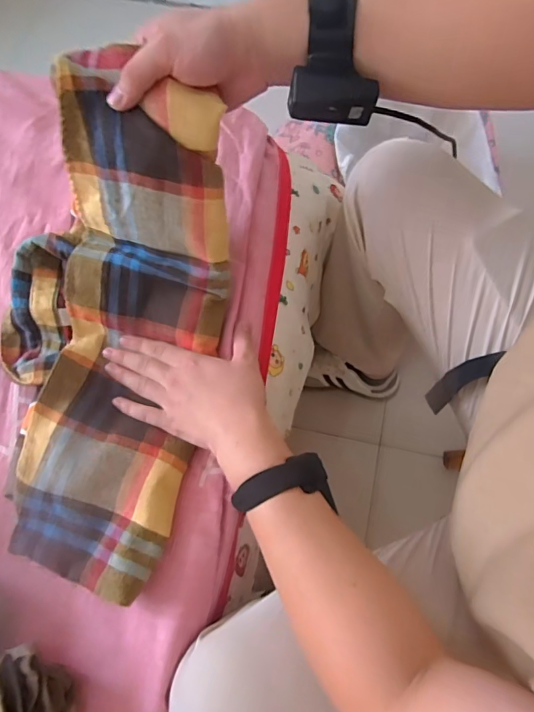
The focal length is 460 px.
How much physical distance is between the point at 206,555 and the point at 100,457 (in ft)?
0.461

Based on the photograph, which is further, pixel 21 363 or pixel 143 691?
pixel 21 363

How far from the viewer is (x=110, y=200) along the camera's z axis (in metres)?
0.449

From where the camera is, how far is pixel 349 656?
29.4 centimetres

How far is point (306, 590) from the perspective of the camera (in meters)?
0.328

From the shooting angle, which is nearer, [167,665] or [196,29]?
[196,29]

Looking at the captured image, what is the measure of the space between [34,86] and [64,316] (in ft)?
1.249

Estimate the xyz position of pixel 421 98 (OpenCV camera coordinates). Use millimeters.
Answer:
(133, -218, 394)

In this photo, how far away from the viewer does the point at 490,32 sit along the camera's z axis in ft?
1.118

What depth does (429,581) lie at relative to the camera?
42.4cm

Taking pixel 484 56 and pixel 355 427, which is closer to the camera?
pixel 484 56

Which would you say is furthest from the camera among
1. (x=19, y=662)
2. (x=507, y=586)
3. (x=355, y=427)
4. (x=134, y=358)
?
(x=355, y=427)

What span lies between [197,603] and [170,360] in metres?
0.237

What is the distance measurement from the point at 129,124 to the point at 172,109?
1.57 inches

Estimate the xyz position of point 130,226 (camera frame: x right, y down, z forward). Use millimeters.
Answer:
(-131, -123, 457)

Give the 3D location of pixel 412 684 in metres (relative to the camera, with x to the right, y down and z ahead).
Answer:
(0.092, 0.209, 0.275)

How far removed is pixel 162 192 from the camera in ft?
1.401

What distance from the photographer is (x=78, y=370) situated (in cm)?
48.9

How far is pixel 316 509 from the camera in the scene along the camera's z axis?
0.373 metres

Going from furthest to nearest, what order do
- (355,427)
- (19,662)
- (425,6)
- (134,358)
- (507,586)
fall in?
(355,427) → (134,358) → (19,662) → (425,6) → (507,586)

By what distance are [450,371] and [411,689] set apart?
1.214ft

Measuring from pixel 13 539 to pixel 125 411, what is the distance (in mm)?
156

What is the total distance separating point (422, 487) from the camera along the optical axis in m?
0.929
